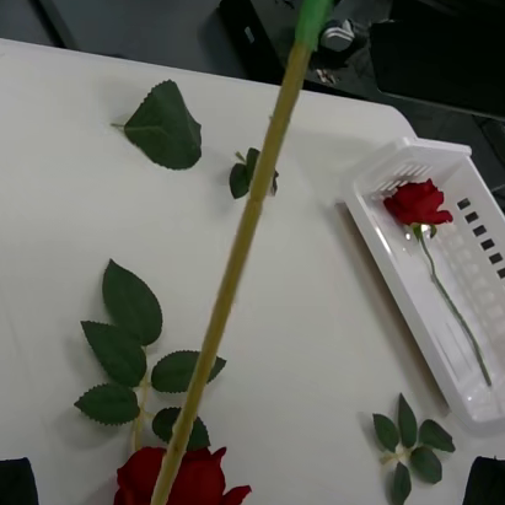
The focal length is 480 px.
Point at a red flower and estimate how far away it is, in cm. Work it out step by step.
Position in the image: (409, 203)
Edges: (387, 208), (443, 200)
Size in pixels = √((443 - 387)² + (208 - 200)²) = 57 px
Actual size ≈ 8.2 cm
Distance from the camera = focal length · actual size / size in pixels = 480 · 8.2 / 57 = 69.1 cm
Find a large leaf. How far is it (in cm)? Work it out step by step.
Position in the image: (162, 127)
Edges: (143, 102), (199, 155)
Size in pixels = √((199 - 143)² + (155 - 102)²) = 77 px
Actual size ≈ 8.2 cm
Distance from the camera = focal length · actual size / size in pixels = 480 · 8.2 / 77 = 51.1 cm
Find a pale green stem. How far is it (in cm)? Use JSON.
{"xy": [418, 230], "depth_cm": 75.0}
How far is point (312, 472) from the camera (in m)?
0.419
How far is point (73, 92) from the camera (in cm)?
45.1
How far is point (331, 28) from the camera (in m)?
2.286
